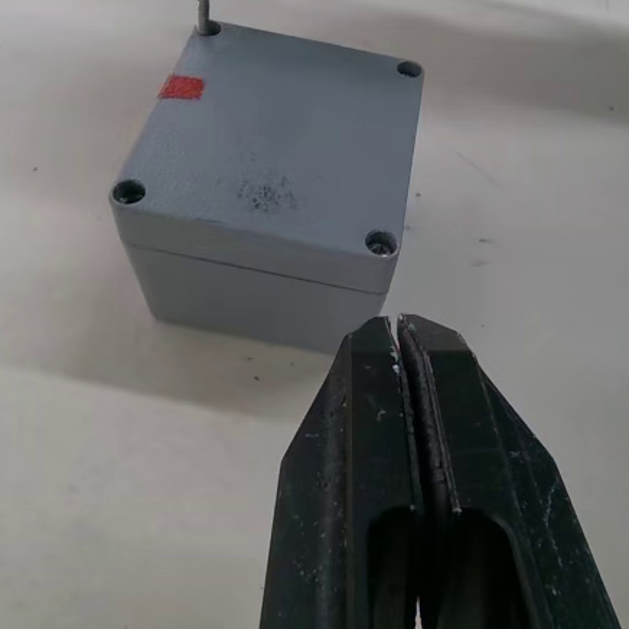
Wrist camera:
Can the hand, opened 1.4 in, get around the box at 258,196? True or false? false
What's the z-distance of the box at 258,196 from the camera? approximately 14.1 cm
